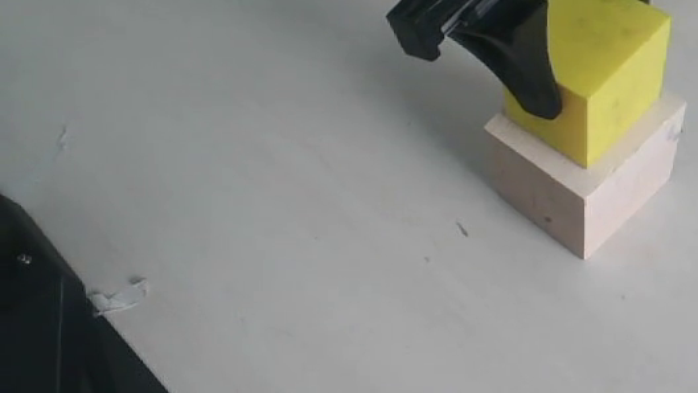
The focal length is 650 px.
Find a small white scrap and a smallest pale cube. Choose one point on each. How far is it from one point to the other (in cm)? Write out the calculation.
Small white scrap: at (130, 295), depth ≈ 48.7 cm
Smallest pale cube: at (577, 203), depth ≈ 36.2 cm
Offset across the image ≈ 30.8 cm
Depth offset = 48.7 − 36.2 = 12.5 cm
Total distance = √(offset across the image² + depth offset²) = √(30.8² + 12.5²) = 33.2 cm
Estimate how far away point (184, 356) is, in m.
0.456
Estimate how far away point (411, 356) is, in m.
0.419
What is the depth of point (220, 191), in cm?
50.9
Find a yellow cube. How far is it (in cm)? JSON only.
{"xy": [610, 37], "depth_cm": 31.3}
